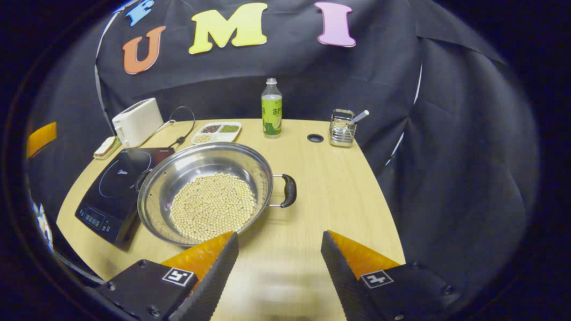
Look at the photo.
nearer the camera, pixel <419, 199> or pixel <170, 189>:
Pixel <170, 189>
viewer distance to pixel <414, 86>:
612mm
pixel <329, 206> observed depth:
342mm
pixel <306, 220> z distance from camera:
312mm
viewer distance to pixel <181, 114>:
690mm
